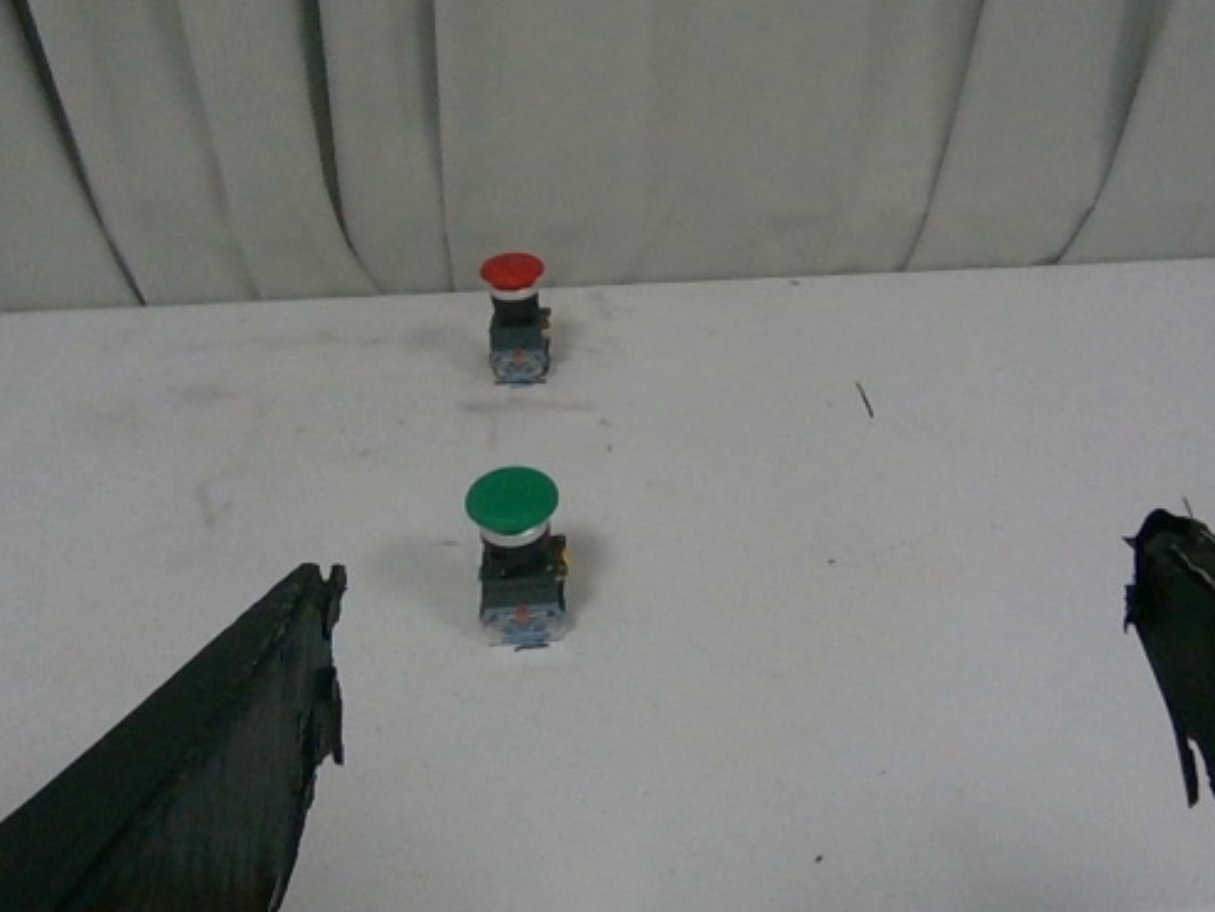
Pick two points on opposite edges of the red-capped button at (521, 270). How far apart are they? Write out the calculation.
Physical size ≈ 3.7 cm
Opposite edges: (483, 275), (544, 268)
Size in pixels = √((544 - 483)² + (275 - 268)²) = 61 px
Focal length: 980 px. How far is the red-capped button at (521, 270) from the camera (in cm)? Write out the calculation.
Depth = focal length × physical size / size in pixels = 980 × 3.7 / 61 = 59.4 cm
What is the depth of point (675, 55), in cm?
61.5
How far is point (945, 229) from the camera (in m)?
0.70
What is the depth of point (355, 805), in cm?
36.8
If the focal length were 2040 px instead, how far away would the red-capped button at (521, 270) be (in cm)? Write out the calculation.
Depth = focal length × physical size / size in pixels = 2040 × 3.7 / 61 = 123.7 cm
